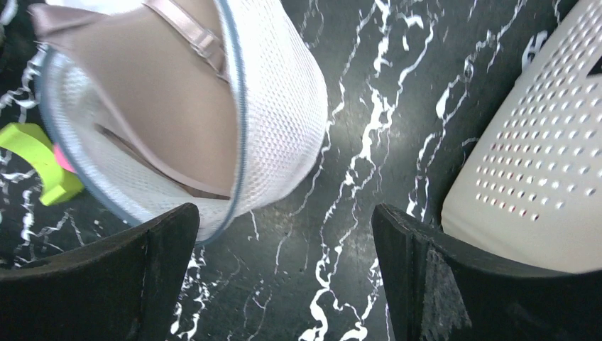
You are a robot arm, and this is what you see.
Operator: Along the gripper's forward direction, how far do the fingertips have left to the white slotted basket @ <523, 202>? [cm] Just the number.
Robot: 1.3
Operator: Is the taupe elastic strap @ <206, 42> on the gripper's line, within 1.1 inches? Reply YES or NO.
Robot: NO
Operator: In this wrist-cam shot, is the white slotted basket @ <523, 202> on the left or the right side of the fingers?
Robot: right
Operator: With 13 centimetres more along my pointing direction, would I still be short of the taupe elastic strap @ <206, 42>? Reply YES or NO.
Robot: NO
